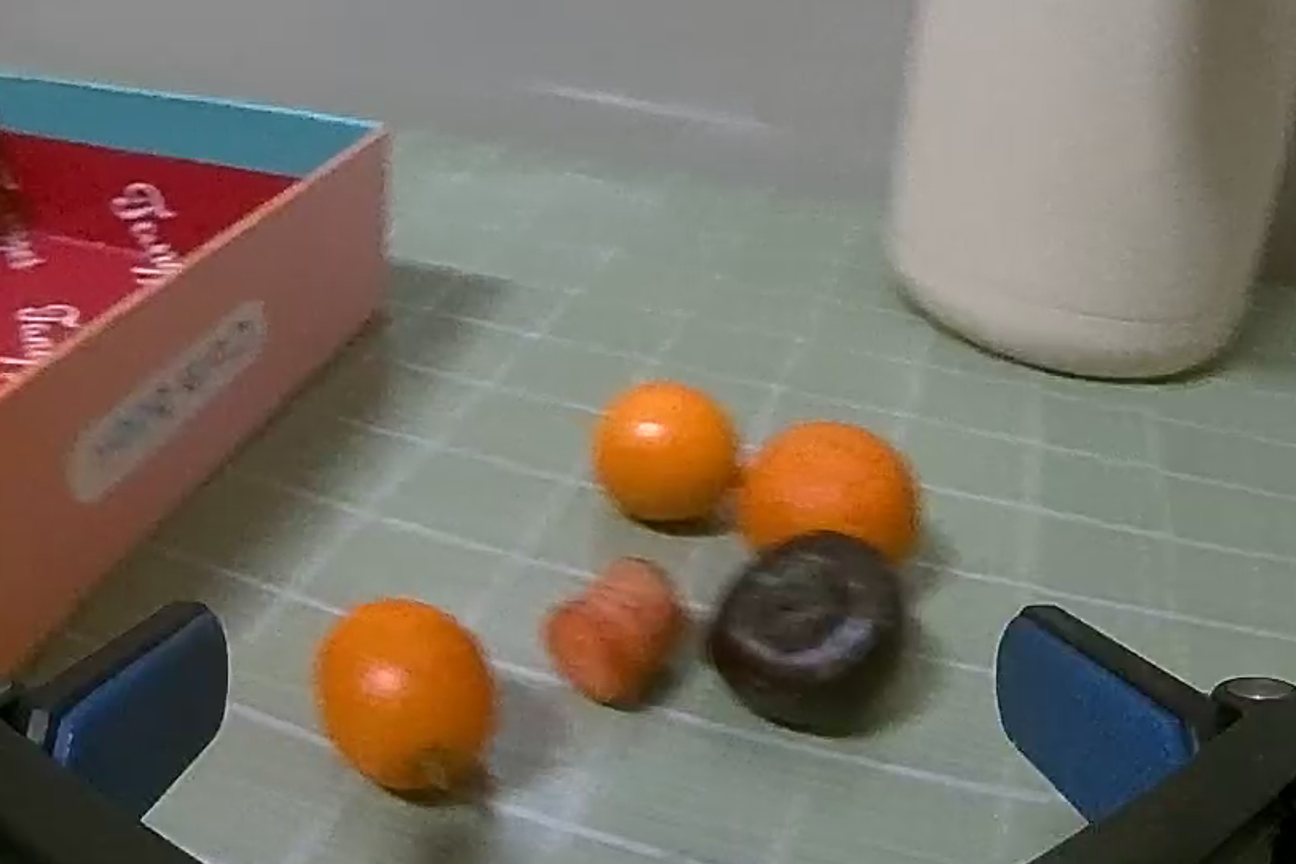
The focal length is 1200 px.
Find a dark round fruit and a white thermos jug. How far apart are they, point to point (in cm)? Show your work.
Dark round fruit: pixel (805, 640), depth ≈ 21.2 cm
White thermos jug: pixel (1115, 0), depth ≈ 30.3 cm
Gap in the image plane ≈ 18.1 cm
Depth gap = 30.3 − 21.2 = 9.1 cm
Distance = √(gap in the image plane² + depth gap²) = √(18.1² + 9.1²) = 20.3 cm
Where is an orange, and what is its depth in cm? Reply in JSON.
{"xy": [397, 670], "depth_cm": 18.8}
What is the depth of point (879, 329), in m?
0.380
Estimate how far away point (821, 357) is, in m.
0.359
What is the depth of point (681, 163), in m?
0.545
